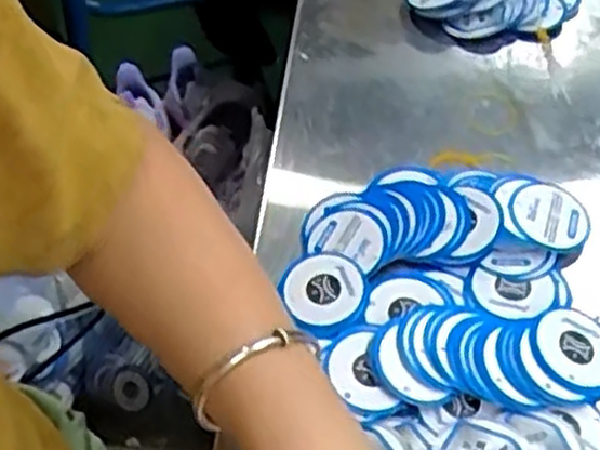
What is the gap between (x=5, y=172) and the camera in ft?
1.061

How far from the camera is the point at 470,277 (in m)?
0.487

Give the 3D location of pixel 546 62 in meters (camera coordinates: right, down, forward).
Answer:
(0.170, -0.112, 0.589)

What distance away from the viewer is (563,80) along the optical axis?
0.585 meters

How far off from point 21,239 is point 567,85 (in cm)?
39.0

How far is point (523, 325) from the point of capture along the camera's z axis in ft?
1.496

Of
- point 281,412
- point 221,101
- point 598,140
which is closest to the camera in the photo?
point 281,412

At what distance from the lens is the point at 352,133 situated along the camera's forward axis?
0.558m

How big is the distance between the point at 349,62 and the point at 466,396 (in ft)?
0.856

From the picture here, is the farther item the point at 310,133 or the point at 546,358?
the point at 310,133

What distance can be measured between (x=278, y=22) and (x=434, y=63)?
2.819ft

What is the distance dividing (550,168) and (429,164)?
0.084m

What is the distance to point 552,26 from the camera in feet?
1.975

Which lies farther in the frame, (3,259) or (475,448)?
(475,448)

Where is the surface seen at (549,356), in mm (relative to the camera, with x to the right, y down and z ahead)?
(130, 69, 447)

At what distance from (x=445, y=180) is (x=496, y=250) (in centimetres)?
5.5

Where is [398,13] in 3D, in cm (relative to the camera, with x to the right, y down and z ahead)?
(7.1, -15.3, 61.6)

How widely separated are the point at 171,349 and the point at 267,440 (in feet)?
0.224

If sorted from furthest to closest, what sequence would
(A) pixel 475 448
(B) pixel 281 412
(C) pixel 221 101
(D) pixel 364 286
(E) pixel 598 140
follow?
(C) pixel 221 101
(E) pixel 598 140
(D) pixel 364 286
(A) pixel 475 448
(B) pixel 281 412

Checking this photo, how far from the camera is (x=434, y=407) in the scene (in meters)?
0.436

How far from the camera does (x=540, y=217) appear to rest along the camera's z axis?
49.6 centimetres

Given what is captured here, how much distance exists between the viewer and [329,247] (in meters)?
0.492

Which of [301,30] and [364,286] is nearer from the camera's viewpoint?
[364,286]
